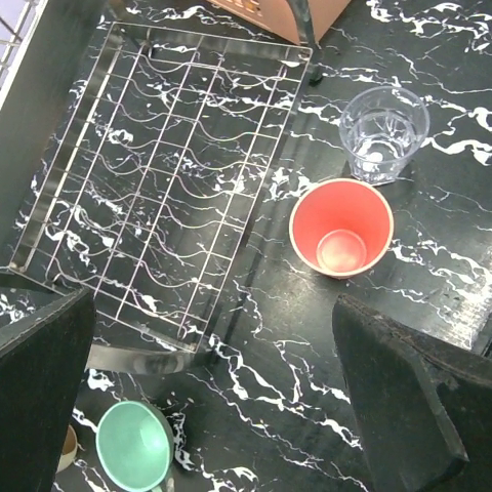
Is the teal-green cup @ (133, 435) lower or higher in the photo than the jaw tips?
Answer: Lower.
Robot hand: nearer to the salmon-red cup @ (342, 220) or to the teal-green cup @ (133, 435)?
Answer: The salmon-red cup.
